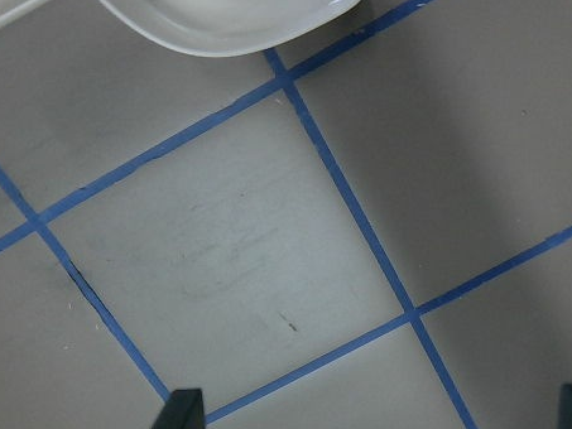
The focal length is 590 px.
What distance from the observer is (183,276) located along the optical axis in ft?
1.715

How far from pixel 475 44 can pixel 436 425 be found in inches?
14.03

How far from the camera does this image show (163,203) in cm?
50.6

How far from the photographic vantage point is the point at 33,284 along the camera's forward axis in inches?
20.73

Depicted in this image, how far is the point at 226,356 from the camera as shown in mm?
543

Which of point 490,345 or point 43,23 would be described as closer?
point 43,23

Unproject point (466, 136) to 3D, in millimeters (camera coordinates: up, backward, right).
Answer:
(65, -486, 151)

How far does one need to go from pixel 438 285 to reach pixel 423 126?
14.4 centimetres

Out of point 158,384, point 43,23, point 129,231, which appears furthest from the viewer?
point 158,384

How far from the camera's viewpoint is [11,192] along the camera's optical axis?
505mm

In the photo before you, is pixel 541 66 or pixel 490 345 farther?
pixel 490 345

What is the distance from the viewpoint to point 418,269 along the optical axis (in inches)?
20.39

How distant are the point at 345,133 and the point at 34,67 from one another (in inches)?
9.65

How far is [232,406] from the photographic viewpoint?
21.95 inches

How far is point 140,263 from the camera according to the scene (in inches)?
20.48

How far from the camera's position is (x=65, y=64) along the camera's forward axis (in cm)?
47.8

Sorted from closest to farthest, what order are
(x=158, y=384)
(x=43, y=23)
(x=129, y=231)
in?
(x=43, y=23)
(x=129, y=231)
(x=158, y=384)

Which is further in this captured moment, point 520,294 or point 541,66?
point 520,294

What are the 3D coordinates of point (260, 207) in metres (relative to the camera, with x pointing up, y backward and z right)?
(0.006, -0.505, -0.021)

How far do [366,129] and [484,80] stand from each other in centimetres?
10.3

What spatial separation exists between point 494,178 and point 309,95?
0.172 metres

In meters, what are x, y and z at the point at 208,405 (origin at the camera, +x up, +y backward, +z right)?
(-0.181, -0.557, -0.073)

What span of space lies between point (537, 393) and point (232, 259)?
0.323 m
